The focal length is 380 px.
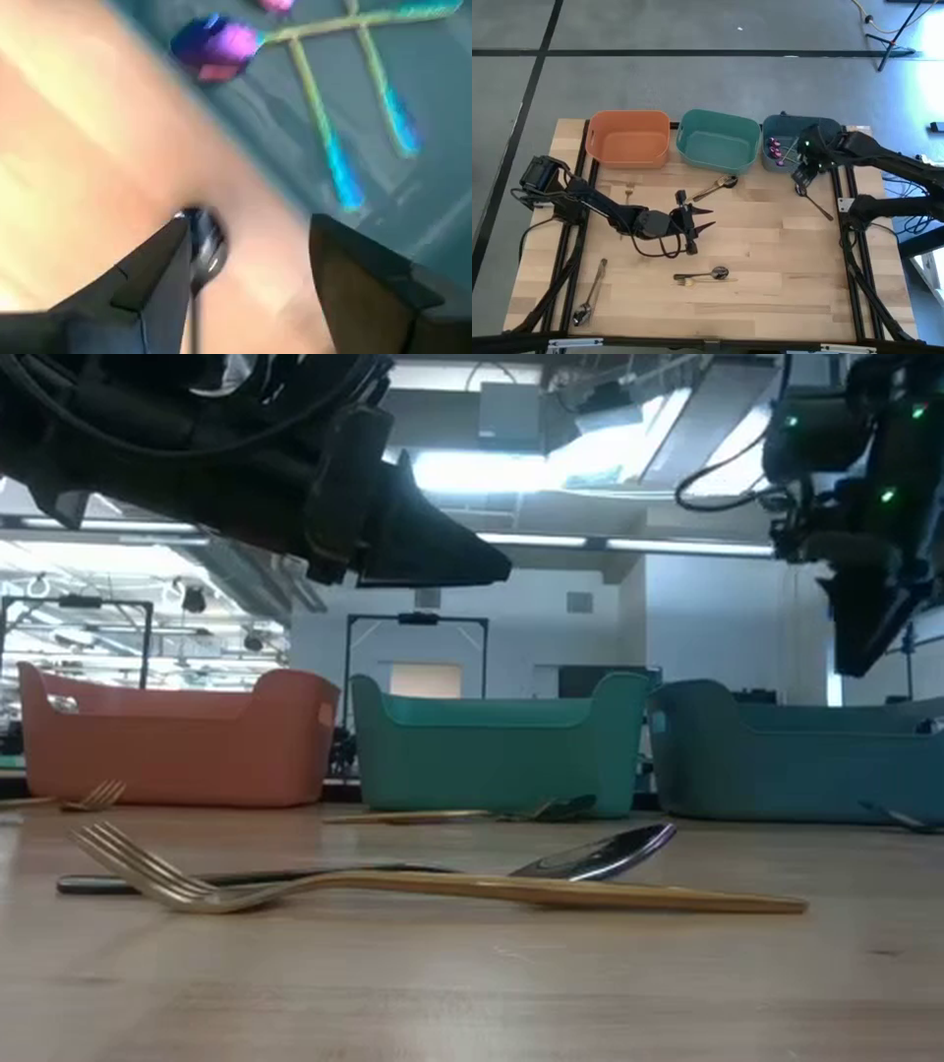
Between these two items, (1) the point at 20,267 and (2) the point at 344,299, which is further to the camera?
(1) the point at 20,267

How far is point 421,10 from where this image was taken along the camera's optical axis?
0.24 m

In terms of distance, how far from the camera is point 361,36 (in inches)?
9.38

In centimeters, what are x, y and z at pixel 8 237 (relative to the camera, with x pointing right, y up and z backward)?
(-13.0, -3.5, -21.3)

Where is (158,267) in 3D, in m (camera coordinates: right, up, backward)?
(-0.015, -0.017, -0.073)

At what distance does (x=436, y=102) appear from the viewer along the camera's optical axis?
0.25 metres

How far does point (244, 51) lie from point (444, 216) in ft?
0.52

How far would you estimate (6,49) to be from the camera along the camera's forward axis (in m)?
0.21

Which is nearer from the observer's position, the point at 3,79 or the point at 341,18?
the point at 3,79

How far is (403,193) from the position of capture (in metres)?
0.24

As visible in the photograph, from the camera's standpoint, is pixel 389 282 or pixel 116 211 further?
pixel 116 211

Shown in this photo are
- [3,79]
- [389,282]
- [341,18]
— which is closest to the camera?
[389,282]

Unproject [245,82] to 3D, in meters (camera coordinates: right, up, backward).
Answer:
(0.005, 0.056, -0.229)

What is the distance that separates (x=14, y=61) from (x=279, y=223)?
18.0 cm

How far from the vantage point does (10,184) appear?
21.3cm

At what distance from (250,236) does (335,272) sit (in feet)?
0.47

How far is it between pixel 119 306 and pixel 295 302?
19.1 centimetres

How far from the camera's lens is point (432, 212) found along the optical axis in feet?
0.81

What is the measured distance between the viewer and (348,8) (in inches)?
9.30

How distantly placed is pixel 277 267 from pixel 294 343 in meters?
0.05

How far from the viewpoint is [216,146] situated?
0.23m

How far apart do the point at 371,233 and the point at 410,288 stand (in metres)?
0.18

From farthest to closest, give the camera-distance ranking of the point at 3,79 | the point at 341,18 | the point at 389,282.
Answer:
the point at 341,18 > the point at 3,79 > the point at 389,282
